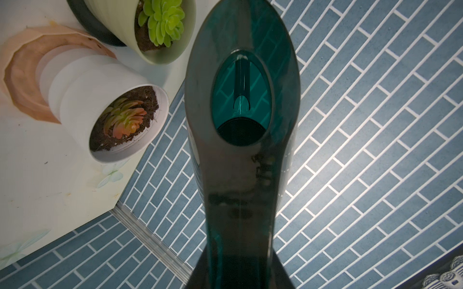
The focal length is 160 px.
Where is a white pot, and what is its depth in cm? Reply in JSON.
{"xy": [90, 79], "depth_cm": 18.6}
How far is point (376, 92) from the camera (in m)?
0.415
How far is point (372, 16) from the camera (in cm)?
39.1
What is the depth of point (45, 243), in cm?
43.6
